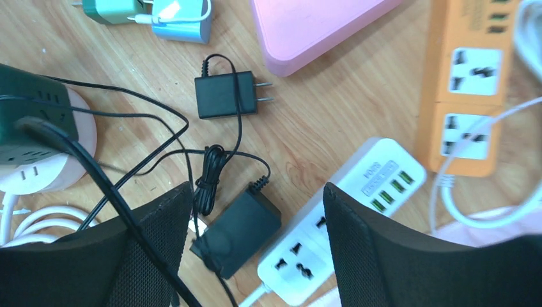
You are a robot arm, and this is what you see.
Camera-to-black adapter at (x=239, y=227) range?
~0.227 m
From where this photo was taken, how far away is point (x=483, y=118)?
~0.209 m
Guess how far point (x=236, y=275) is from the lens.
~0.264 m
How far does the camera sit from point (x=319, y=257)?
~0.226 m
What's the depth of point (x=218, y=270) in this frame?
~0.231 m
